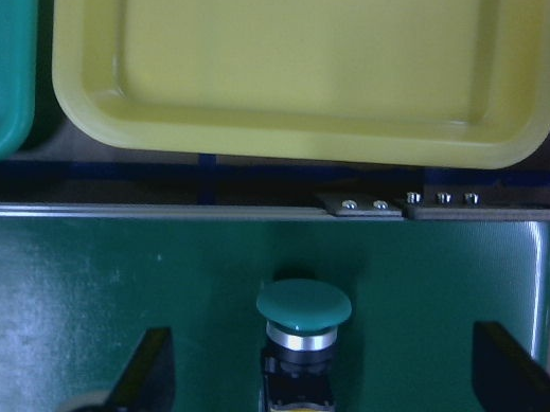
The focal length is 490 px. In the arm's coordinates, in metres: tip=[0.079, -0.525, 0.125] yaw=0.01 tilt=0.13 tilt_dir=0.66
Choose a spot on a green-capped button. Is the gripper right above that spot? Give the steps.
Green-capped button: at (298, 305)
Where the gripper would land: (296, 282)
Offset right in the picture: about -0.001 m
Offset up in the picture: about -0.006 m
Picture right, in the arm's axes = (cos(yaw), sin(yaw)) = (cos(0.01), sin(0.01)) = (1.000, 0.010)
Picture up, in the arm's axes = (-sin(yaw), cos(yaw)) = (-0.010, 1.000)
Move = offset right * picture right + offset up * picture up = -0.001 * (1.000, 0.010) + (-0.006) * (-0.010, 1.000) = (-0.001, -0.006) m
Target = tip + move = (0.079, -0.525) + (-0.001, -0.006) = (0.078, -0.531) m
Distance to move = sqrt((-0.001)^2 + (-0.006)^2) = 0.006 m
Lined up (within 0.02 m)? 0.006 < 0.02, so yes
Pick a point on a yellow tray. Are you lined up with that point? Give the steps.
Yellow tray: at (378, 33)
Where the gripper would land: (296, 282)
Offset right in the picture: about 0.057 m
Offset up in the picture: about 0.124 m
Picture right, in the arm's axes = (cos(yaw), sin(yaw)) = (cos(0.01), sin(0.01)) = (1.000, 0.010)
Picture up, in the arm's axes = (-sin(yaw), cos(yaw)) = (-0.010, 1.000)
Move = offset right * picture right + offset up * picture up = 0.057 * (1.000, 0.010) + 0.124 * (-0.010, 1.000) = (0.056, 0.125) m
Target = tip + move = (0.079, -0.525) + (0.056, 0.125) = (0.135, -0.400) m
Distance to move = sqrt(0.056^2 + 0.125^2) = 0.137 m
Lined up (within 0.02 m)? 0.137 >= 0.02, so no
